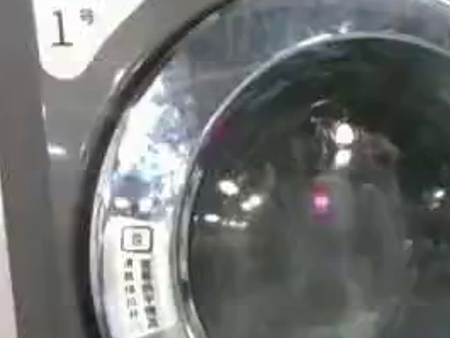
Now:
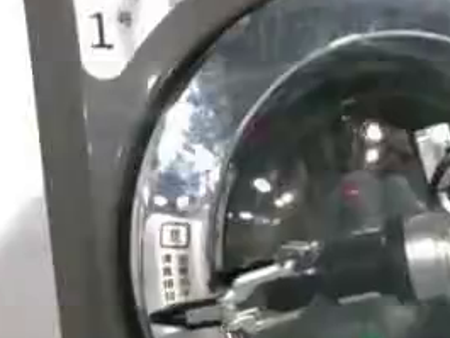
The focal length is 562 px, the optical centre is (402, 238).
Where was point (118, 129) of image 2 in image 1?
[78, 130]
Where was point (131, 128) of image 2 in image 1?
[92, 128]
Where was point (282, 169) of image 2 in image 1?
[250, 170]
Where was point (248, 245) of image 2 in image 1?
[215, 249]
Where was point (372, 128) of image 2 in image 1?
[343, 129]
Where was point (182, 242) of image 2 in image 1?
[145, 245]
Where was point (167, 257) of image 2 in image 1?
[128, 261]
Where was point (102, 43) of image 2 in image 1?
[62, 41]
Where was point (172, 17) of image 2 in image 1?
[136, 15]
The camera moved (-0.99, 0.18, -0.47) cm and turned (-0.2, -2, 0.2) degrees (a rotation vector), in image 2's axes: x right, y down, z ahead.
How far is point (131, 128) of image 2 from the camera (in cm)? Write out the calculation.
Match in image 1: (92, 128)
Lens distortion: small
With the camera's turn undone = (92, 128) rotated by (0.2, 2, -0.2) degrees = (117, 129)
Parallax in x = 117 - 131 = -14 px
Pixels from centre = 117 - 402 = -285 px
Depth = (focal length * move right - pixels from centre * move ahead) / parallax = (562 * (-0.99) - (-285) * (-0.47)) / (-14) = (-556.38 - 133.95) / (-14) = -690.33 / (-14) = 49.3 cm
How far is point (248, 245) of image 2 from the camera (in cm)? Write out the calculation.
Match in image 1: (215, 249)
Lens distortion: small
With the camera's turn undone = (215, 249) rotated by (0.2, 2, -0.2) degrees = (237, 248)
Parallax in x = 237 - 248 = -11 px
Pixels from centre = 237 - 402 = -165 px
Depth = (focal length * move right - pixels from centre * move ahead) / parallax = (562 * (-0.99) - (-165) * (-0.47)) / (-11) = (-556.38 - 77.55) / (-11) = -633.93 / (-11) = 57.6 cm
